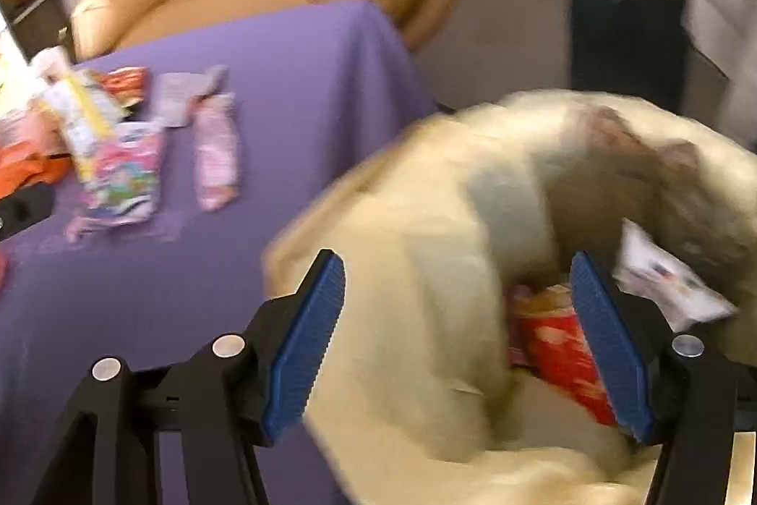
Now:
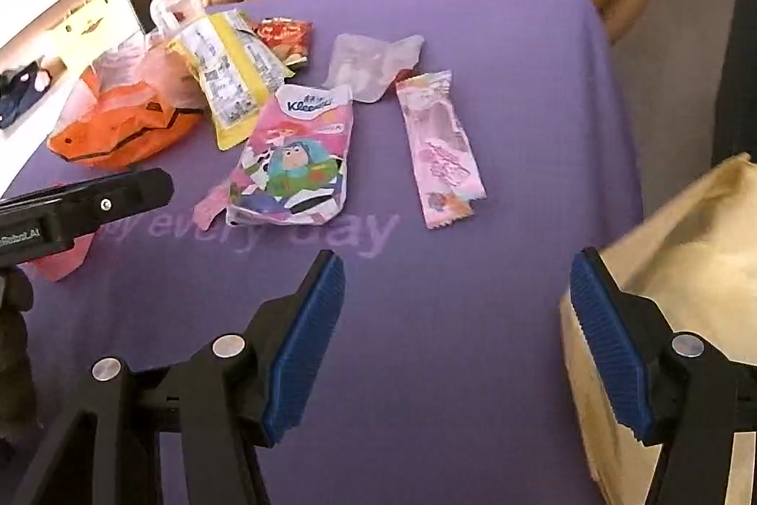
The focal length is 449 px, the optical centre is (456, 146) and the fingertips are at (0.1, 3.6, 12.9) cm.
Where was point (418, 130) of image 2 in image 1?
[202, 141]
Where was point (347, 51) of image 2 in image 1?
[169, 87]
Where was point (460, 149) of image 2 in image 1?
[224, 150]
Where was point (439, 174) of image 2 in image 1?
[213, 172]
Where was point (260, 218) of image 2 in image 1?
[101, 223]
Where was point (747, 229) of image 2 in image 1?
[400, 176]
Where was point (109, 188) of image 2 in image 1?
out of view
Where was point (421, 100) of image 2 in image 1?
[205, 118]
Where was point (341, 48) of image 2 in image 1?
[165, 85]
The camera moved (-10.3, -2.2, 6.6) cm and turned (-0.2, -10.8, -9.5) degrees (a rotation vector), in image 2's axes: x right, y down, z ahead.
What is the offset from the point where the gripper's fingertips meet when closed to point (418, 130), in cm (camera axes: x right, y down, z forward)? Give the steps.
Match in image 1: (202, 141)
Lens distortion: too large to triangulate
Estimated depth ≈ 25.8 cm
Right of the camera = (x − centre x) × depth / focal length = (418 − 456) × 25.8 / 449 = -2.2 cm
Down from the camera = (y − centre y) × depth / focal length = (130 − 146) × 25.8 / 449 = -0.9 cm
Offset = (right, down, depth) − fingertips = (-2.2, -0.9, 25.8) − (0.1, 3.6, 12.9) = (-2.3, -4.5, 12.9) cm
Would the fingertips close on that exact spot? no
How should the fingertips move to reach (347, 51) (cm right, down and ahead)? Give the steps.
Match in image 1: (169, 87)
Lens distortion: too large to triangulate
Estimated depth ≈ 33.9 cm
Right of the camera ≈ -8.6 cm
Down from the camera ≈ -7.5 cm
Offset = (right, down, depth) − fingertips = (-8.6, -7.5, 33.9) − (0.1, 3.6, 12.9) = (-8.7, -11.1, 21.0) cm
Would the fingertips close on that exact spot? no
